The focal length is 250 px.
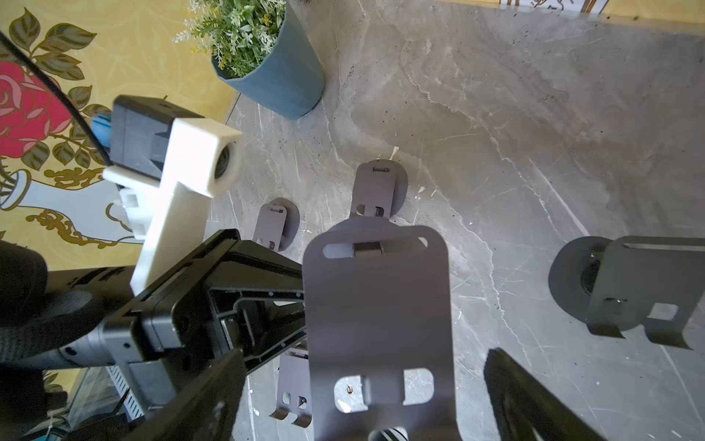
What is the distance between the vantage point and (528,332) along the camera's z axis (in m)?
0.266

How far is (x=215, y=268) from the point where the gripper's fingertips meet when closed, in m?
0.093

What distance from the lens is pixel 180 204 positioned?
0.397 ft

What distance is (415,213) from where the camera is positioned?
1.091ft

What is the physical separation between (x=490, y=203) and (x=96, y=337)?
1.142 ft

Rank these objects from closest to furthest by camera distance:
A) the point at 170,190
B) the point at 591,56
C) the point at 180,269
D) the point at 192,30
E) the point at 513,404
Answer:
1. the point at 513,404
2. the point at 170,190
3. the point at 180,269
4. the point at 591,56
5. the point at 192,30

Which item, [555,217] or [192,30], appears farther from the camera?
[192,30]

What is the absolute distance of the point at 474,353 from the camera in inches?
11.04

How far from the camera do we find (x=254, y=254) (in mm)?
145

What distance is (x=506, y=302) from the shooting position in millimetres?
278

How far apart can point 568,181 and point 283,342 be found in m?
0.323

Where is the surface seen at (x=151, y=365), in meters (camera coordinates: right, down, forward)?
(-0.100, 0.064, 0.119)

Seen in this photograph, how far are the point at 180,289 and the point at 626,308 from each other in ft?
1.029

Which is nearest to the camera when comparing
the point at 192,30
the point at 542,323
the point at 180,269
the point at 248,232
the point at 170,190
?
the point at 170,190

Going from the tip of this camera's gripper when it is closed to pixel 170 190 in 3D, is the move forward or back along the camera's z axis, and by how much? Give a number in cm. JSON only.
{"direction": "forward", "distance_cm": 1.8}

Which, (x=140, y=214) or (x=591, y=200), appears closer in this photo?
(x=140, y=214)

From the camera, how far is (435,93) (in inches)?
13.80

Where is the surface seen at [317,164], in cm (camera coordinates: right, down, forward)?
(-6.9, -8.9, 40.7)

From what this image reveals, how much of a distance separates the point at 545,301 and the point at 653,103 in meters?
0.224

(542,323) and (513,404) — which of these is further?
(542,323)

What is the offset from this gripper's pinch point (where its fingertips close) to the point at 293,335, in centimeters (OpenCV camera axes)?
(-3.9, 1.2, 5.0)

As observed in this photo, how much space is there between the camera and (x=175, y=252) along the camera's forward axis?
13.3 cm

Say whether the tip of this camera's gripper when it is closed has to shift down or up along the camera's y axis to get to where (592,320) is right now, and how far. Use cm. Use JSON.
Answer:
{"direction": "down", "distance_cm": 2.7}

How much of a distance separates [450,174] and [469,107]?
0.088m

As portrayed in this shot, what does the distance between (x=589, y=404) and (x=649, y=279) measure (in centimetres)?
13.7

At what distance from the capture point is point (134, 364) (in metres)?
0.119

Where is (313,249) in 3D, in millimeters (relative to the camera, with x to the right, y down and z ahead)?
(-18, 10, 95)
